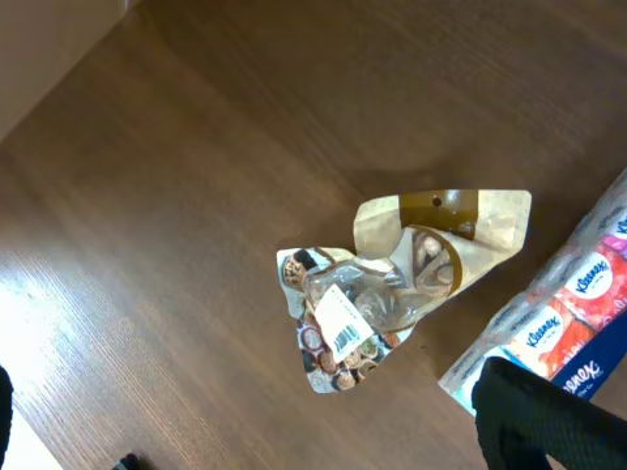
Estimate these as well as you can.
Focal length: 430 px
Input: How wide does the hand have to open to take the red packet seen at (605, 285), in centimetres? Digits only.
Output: 5.5
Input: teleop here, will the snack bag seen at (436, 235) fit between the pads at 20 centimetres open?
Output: Yep.
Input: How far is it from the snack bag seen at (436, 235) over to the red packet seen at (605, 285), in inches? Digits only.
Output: 4.8
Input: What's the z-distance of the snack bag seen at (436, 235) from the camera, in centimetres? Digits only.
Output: 34.9
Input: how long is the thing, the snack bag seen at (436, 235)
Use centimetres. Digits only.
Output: 20.6
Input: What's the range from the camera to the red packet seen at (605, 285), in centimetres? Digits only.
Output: 31.1
